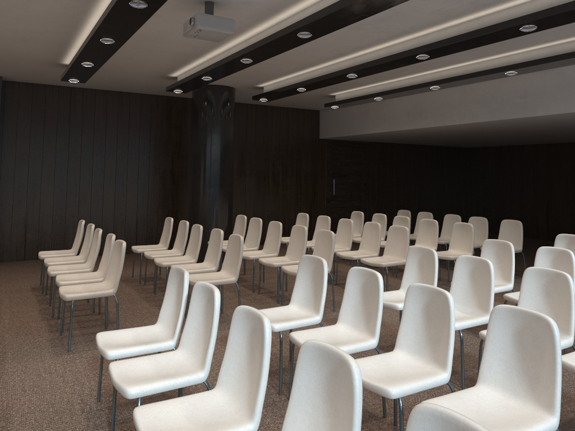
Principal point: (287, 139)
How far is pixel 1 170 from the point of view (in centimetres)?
853

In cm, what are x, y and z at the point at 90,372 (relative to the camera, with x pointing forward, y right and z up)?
(382, -153, -181)

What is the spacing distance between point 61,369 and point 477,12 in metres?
4.82

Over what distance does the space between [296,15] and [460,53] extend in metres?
2.61

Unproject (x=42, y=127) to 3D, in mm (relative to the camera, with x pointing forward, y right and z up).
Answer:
(8894, -4429, 215)

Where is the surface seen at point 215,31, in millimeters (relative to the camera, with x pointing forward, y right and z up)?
(4437, -651, 978)

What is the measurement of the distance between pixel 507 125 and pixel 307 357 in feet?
24.7

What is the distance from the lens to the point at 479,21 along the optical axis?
4.92 m

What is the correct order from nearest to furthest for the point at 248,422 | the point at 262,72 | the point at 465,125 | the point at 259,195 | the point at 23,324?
the point at 248,422
the point at 23,324
the point at 262,72
the point at 465,125
the point at 259,195

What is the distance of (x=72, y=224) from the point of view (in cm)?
906

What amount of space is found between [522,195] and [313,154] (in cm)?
593

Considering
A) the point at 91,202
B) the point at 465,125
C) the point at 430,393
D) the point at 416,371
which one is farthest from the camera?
the point at 91,202

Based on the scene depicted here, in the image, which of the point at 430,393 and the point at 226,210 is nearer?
the point at 430,393

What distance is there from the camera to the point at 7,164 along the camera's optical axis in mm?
8578

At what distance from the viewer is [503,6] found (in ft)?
15.1

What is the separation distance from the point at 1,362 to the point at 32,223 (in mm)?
5215

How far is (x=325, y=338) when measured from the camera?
10.9 ft

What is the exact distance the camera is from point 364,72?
6509 mm

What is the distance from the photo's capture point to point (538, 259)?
4.81 metres

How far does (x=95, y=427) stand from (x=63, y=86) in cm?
733

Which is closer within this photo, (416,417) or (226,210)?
(416,417)

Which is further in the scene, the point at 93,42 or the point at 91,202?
the point at 91,202

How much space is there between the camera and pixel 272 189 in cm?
1122
